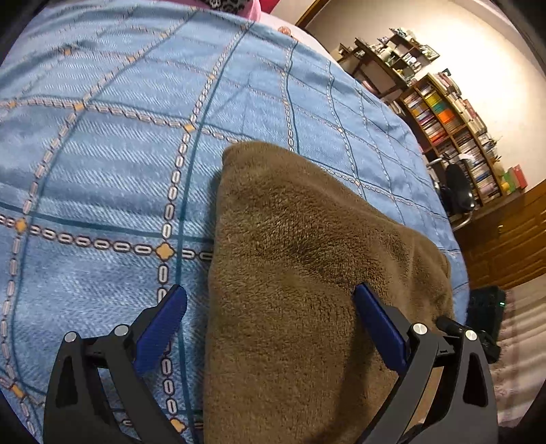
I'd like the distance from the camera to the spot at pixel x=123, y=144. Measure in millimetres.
144 millimeters
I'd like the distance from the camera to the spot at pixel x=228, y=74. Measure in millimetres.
262 millimeters
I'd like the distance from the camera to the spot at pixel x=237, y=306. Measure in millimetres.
91 millimeters
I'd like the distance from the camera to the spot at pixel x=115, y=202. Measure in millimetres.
126 millimeters
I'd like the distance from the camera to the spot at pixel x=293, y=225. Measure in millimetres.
112 millimeters
